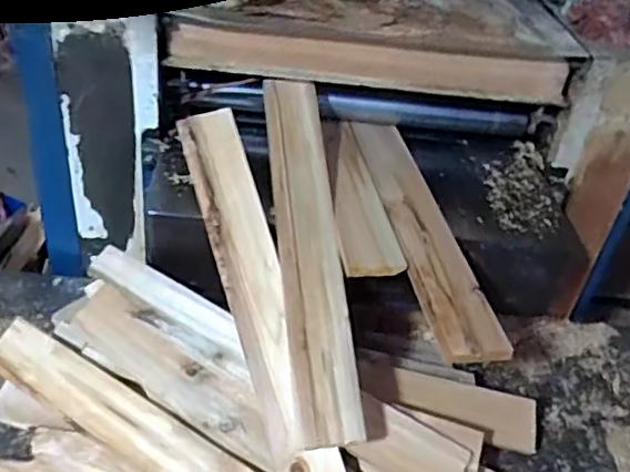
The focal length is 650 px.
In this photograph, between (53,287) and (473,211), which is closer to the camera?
(473,211)

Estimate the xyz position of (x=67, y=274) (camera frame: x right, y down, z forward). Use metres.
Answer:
(-0.386, 0.060, 1.020)

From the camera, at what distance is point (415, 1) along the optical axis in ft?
2.711

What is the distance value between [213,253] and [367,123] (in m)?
0.344

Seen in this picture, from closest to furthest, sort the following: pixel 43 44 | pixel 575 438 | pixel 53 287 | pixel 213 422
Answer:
pixel 213 422
pixel 43 44
pixel 575 438
pixel 53 287

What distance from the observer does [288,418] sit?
68.9 centimetres

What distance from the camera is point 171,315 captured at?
758 millimetres

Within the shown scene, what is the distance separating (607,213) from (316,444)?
0.582 metres

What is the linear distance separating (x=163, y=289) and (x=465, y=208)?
39.4 cm

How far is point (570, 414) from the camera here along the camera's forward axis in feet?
3.050

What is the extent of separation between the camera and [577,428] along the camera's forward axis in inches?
35.92

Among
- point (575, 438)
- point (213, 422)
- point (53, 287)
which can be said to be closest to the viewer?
point (213, 422)

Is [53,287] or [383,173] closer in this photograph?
[383,173]

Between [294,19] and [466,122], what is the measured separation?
0.970ft

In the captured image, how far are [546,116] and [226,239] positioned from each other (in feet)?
1.614

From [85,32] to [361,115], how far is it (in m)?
0.386

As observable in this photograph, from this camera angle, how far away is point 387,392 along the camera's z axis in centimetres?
82.9

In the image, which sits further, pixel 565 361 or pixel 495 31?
pixel 565 361

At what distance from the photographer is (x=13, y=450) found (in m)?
0.783

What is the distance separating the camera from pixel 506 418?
831 mm

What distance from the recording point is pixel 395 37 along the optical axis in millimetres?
829

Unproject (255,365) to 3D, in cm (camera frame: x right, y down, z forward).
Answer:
(-6.4, 13.9, 70.6)

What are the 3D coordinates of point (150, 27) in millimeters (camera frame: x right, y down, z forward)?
(-201, -255, 800)
